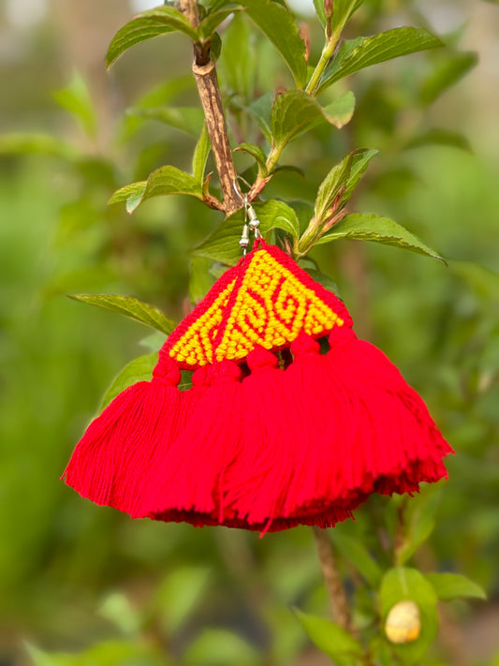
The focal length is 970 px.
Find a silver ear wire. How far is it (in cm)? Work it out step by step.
Position in the image: (248, 216)
Opposite edges: (242, 176), (245, 254)
Size in pixels = sqrt((245 - 242)**2 + (254 - 176)**2) = 78 px
True size ~ 2.1 cm
Distance from the camera = focal length * true size / size in pixels = 970 * 2.1 / 78 = 26.1 cm
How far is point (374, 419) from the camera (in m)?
0.23
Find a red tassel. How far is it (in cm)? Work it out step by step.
Position in the image: (317, 439)
Opposite edges: (306, 334), (327, 525)
Size in pixels = sqrt((327 - 306)**2 + (525 - 334)**2) = 192 px
True size ~ 4.6 cm
Distance from the camera = focal length * true size / size in pixels = 970 * 4.6 / 192 = 23.2 cm
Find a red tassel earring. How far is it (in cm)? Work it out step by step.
Position in the image: (261, 412)
Opposite edges: (76, 449), (413, 390)
Size in pixels = sqrt((413 - 76)**2 + (449 - 390)**2) = 342 px
True size ~ 8.4 cm
Distance from the camera = focal length * true size / size in pixels = 970 * 8.4 / 342 = 23.8 cm
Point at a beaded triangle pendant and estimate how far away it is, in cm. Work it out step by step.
Position in the image: (256, 310)
Opposite edges: (164, 347), (321, 286)
Size in pixels = sqrt((321 - 164)**2 + (347 - 286)**2) = 168 px
True size ~ 4.4 cm
Distance from the camera = focal length * true size / size in pixels = 970 * 4.4 / 168 = 25.4 cm
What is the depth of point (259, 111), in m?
0.29
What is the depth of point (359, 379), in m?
0.24
